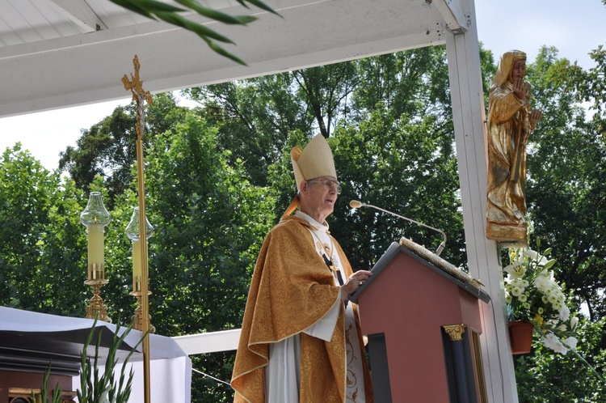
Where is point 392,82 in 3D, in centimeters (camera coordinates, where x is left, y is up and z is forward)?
(-193, 258, 3345)

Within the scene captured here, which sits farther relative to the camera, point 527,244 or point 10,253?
point 10,253

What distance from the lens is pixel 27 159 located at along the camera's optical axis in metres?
30.7

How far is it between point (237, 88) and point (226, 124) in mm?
1393

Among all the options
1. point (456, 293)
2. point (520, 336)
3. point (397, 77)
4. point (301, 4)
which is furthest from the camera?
point (397, 77)

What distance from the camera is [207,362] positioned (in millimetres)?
27341

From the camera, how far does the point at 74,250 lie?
2834cm

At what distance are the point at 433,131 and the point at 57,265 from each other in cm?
810

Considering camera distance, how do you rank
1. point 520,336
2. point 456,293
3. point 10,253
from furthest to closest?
point 10,253
point 520,336
point 456,293

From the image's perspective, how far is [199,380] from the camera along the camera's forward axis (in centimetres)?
2594

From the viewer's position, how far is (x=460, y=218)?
27.8 metres

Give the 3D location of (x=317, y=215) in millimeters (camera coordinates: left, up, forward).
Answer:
(-73, -73, 7939)

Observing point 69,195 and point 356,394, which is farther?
point 69,195

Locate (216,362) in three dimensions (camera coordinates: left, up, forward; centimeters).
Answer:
(152, -284, 2739)

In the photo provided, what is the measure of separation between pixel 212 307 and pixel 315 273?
1969cm

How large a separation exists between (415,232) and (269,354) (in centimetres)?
2019

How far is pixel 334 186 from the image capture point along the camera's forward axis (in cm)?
791

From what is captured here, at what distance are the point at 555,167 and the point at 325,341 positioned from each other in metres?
22.1

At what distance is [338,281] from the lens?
7.63m

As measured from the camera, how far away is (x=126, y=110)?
121 feet

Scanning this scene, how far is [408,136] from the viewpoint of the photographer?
2978 cm

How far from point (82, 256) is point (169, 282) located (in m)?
2.30
